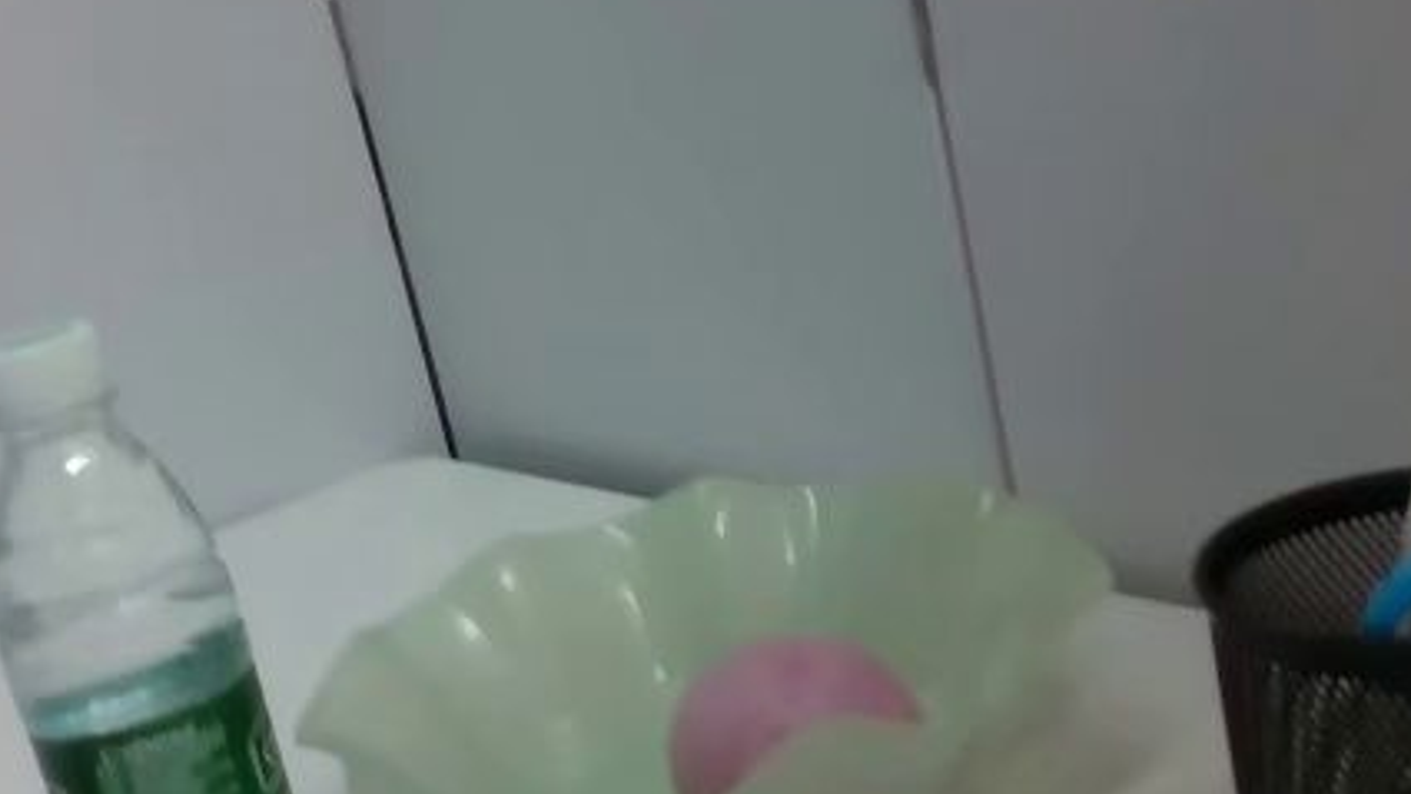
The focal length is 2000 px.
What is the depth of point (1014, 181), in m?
0.62
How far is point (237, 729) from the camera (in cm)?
50.7
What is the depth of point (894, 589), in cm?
59.9
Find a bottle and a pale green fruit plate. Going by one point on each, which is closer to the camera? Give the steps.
Bottle: pixel (114, 596), depth ≈ 49.3 cm
Pale green fruit plate: pixel (496, 722), depth ≈ 59.5 cm
Comparison: 49.3 < 59.5
Answer: bottle
